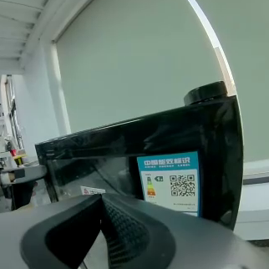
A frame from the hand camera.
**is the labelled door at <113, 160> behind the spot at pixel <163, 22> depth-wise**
nope

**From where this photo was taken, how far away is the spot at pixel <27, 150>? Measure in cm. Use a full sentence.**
From where the picture was taken, the spot at pixel <27, 150> is about 247.0 centimeters away.

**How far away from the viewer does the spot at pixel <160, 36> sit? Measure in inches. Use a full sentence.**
The z-distance from the camera to the spot at pixel <160, 36> is 33.5 inches.

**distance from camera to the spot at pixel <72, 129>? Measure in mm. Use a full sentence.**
The distance between the lens and the spot at pixel <72, 129> is 1591 millimeters.

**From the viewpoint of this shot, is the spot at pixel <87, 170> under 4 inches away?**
nope

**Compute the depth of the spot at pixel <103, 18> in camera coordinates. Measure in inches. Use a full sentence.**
Seen from the camera, the spot at pixel <103, 18> lies at a depth of 39.6 inches.

